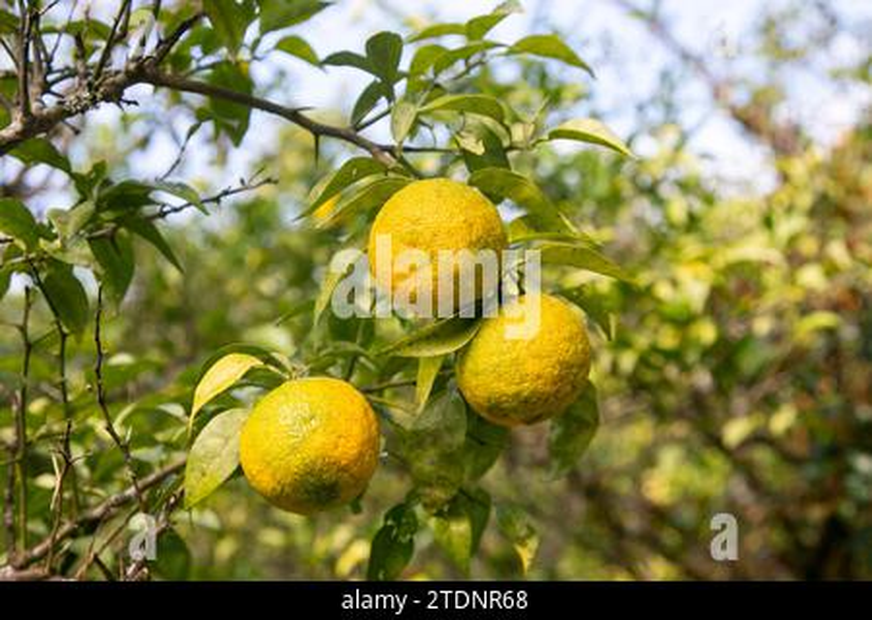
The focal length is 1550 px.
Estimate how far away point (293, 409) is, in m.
0.701
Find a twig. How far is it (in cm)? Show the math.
Pixel: (24, 423)
Endpoints: (22, 547), (26, 287)
Size in pixels = sqrt((26 - 22)^2 + (547 - 287)^2) = 260 px
Physical size: about 13.9 cm
Depth = focal length * physical size / size in pixels = 1550 * 13.9 / 260 = 82.9 cm
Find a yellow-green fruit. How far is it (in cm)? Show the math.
Pixel: (311, 444)
Endpoints: (249, 481), (371, 409)
Size in pixels = sqrt((371 - 249)^2 + (481 - 409)^2) = 142 px
Physical size: about 6.4 cm
Depth = focal length * physical size / size in pixels = 1550 * 6.4 / 142 = 69.9 cm
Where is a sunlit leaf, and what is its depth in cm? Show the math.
Pixel: (214, 456)
Endpoints: (186, 506), (237, 409)
Size in pixels = sqrt((237 - 186)^2 + (506 - 409)^2) = 110 px
Physical size: about 5.1 cm
Depth = focal length * physical size / size in pixels = 1550 * 5.1 / 110 = 71.9 cm
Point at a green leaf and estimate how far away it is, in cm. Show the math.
Pixel: (436, 448)
Endpoints: (431, 510), (444, 392)
Size in pixels = sqrt((444 - 431)^2 + (510 - 392)^2) = 119 px
Physical size: about 5.9 cm
Depth = focal length * physical size / size in pixels = 1550 * 5.9 / 119 = 76.8 cm
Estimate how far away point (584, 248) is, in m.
0.719
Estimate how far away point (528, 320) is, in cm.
71.5
